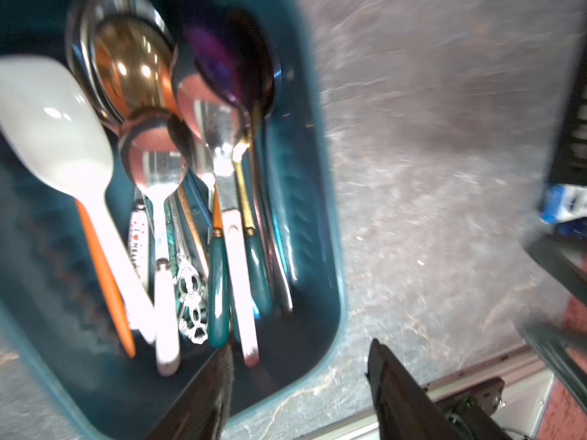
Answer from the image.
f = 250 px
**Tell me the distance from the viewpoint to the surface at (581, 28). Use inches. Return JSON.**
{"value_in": 11.1}

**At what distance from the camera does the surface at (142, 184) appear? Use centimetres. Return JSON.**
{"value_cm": 15.7}

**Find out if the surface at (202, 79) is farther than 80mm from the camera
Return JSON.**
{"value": true}

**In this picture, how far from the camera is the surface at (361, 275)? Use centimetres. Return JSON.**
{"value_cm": 26.2}

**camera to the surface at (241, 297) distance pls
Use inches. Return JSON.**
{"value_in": 7.2}

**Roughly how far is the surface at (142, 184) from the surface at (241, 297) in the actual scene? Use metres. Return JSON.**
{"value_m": 0.096}

